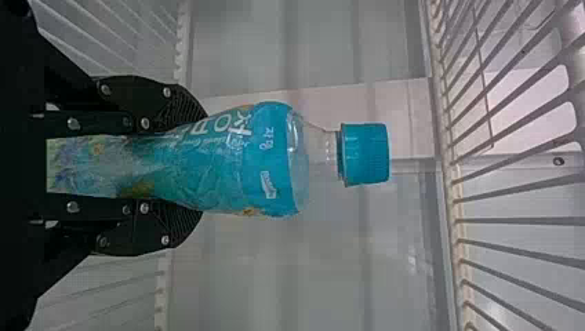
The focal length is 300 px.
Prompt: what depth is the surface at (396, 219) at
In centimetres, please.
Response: 29.7 cm

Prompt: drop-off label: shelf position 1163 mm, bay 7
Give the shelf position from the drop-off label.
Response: 1163 mm

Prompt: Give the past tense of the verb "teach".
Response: Taught

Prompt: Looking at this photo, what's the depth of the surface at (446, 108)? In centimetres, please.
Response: 27.9 cm

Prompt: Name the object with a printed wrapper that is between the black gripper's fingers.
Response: It is a plastic bottle.

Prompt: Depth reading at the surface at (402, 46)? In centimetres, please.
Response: 32.3 cm

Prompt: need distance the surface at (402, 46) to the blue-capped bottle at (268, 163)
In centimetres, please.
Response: 26.2 cm

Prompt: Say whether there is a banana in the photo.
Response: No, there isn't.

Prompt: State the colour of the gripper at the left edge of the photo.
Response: The gripper is black.

